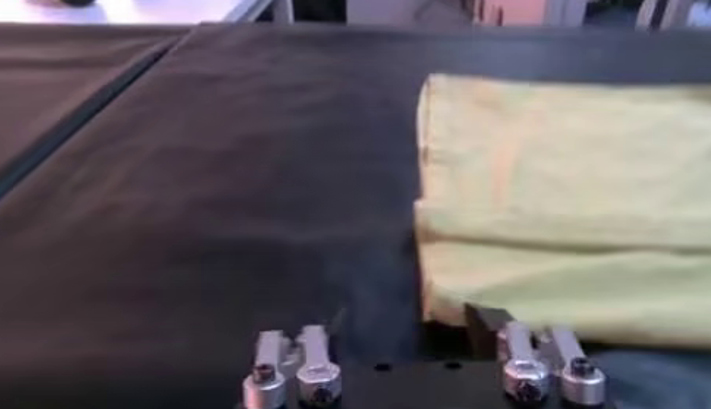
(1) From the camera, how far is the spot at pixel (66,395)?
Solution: Around 24.4cm.
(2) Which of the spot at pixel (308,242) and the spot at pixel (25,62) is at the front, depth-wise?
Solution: The spot at pixel (308,242).
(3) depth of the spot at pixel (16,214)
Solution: Around 36.2cm.
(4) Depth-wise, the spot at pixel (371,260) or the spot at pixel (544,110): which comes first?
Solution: The spot at pixel (371,260).
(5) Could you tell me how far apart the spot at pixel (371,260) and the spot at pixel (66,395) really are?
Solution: Around 17.6cm.
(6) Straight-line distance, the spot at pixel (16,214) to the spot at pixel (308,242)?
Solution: Around 21.6cm.
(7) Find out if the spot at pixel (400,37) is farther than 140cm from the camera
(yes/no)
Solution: No.
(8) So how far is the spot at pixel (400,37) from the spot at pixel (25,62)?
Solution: Around 46.2cm.
